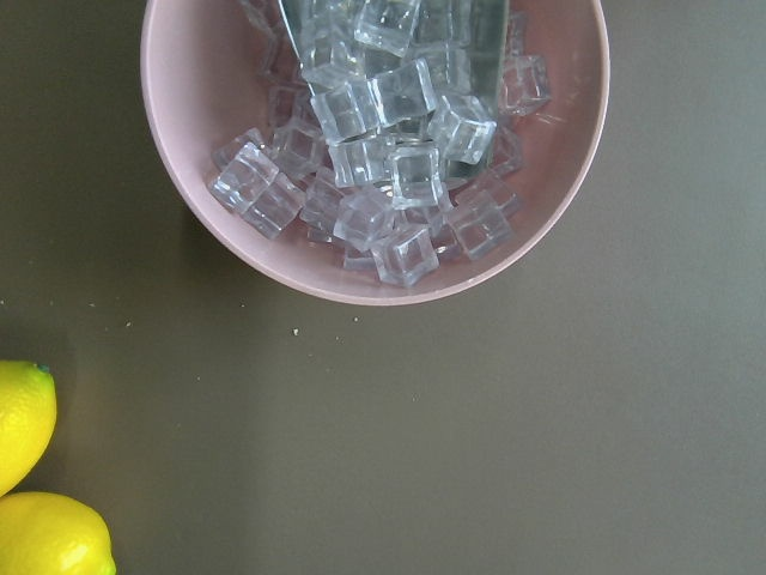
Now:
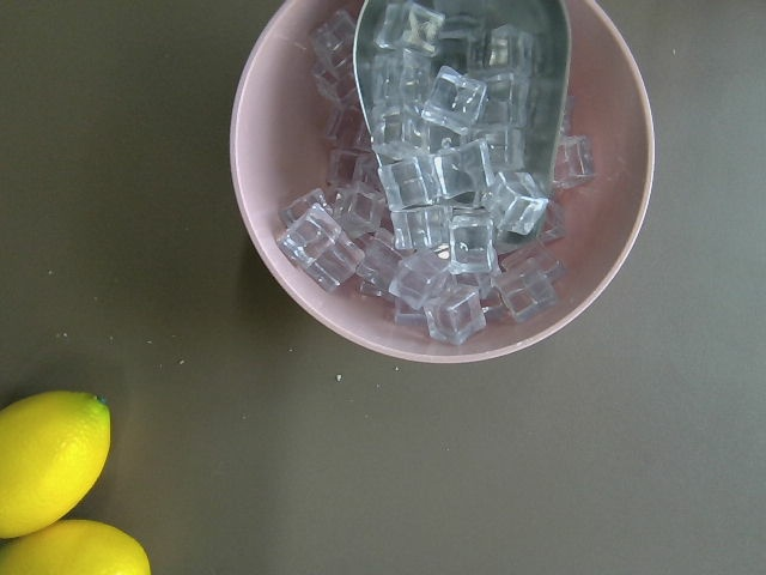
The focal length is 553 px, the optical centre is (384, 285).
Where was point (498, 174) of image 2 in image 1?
[441, 98]
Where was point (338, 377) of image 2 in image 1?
[294, 331]
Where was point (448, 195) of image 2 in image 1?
[387, 124]
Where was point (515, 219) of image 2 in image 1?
[462, 147]
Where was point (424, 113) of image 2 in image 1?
[358, 34]
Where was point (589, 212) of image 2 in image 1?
[546, 139]
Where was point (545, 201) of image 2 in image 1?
[492, 125]
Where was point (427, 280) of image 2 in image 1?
[371, 219]
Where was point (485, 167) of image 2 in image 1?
[424, 89]
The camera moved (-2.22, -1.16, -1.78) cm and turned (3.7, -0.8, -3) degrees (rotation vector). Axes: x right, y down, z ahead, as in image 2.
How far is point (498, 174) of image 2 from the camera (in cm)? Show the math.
Match in image 1: (441, 98)
Lens distortion: small
Without the rotation = (441, 98) rotated by (-3.7, 0.8, 3) degrees = (456, 140)
Disparity in x = 456 - 498 = -42 px
Pixels from centre = 456 - 384 = 72 px
Depth = (focal length × move right - pixels from centre × move ahead) / disparity = (553 × (-2.22) - 72 × (-1.78)) / (-42) = (-1227.66 - (-128.16)) / (-42) = -1099.5 / (-42) = 26.2 cm
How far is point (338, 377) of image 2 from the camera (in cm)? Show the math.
Match in image 1: (294, 331)
Lens distortion: small
Without the rotation = (294, 331) rotated by (-3.7, 0.8, 3) degrees = (298, 362)
Disparity in x = 298 - 338 = -40 px
Pixels from centre = 298 - 384 = -86 px
Depth = (focal length × move right - pixels from centre × move ahead) / disparity = (553 × (-2.22) - (-86) × (-1.78)) / (-40) = (-1227.66 - 153.08) / (-40) = -1380.74 / (-40) = 34.5 cm
